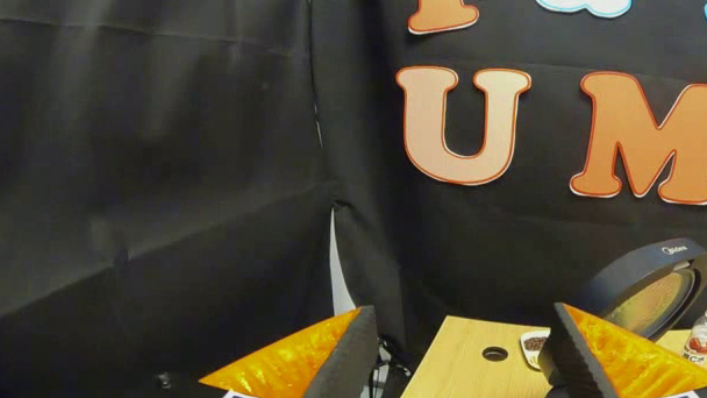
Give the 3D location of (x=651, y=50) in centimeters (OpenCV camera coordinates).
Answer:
(62.9, -36.5, 55.1)

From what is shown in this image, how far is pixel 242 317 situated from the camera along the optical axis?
2.557ft

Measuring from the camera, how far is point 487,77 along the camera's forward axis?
766 mm

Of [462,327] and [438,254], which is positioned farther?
[438,254]

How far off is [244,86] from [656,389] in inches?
33.67

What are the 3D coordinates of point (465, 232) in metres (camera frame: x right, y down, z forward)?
(0.289, 0.102, 0.936)

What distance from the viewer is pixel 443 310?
43.12 inches

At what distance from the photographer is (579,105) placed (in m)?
0.670

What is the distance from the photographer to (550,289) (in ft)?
2.743

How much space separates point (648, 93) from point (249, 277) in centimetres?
99.7

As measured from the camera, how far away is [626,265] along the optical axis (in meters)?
0.294

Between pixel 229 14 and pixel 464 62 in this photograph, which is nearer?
pixel 229 14

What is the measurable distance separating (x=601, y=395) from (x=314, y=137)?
3.291ft

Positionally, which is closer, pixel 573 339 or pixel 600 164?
pixel 573 339

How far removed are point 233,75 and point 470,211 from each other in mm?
678

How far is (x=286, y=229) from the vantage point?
0.920 meters

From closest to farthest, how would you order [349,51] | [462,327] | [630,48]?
[630,48], [462,327], [349,51]

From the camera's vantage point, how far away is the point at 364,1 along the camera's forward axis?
2.968 ft

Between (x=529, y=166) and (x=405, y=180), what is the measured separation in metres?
0.353

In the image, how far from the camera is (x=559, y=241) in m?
0.789

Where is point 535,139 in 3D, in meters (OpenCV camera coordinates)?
(0.404, -0.150, 0.749)

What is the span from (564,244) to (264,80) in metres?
0.848

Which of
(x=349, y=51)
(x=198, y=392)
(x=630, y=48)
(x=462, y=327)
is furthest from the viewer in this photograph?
(x=349, y=51)
